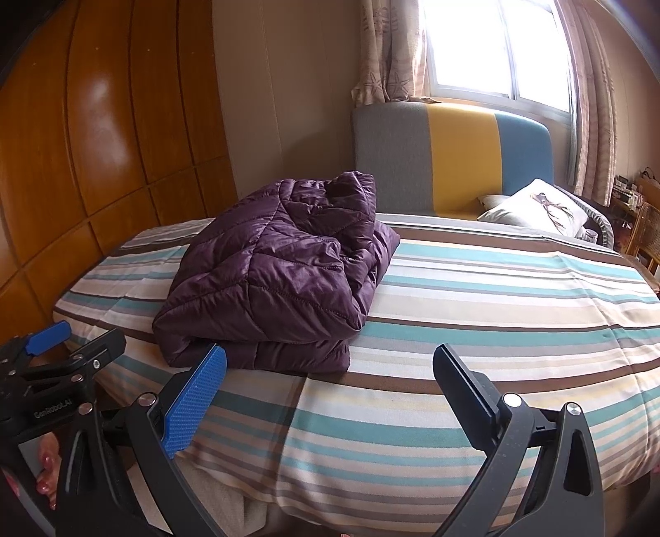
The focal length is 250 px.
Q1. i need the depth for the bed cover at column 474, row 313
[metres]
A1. 0.27 m.

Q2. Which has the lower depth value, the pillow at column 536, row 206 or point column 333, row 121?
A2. The pillow at column 536, row 206.

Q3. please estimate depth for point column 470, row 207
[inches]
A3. 41 in.

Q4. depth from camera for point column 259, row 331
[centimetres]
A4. 19 cm.

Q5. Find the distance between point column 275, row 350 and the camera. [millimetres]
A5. 220 mm.

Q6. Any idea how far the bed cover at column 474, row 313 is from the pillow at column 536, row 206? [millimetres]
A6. 723 mm.

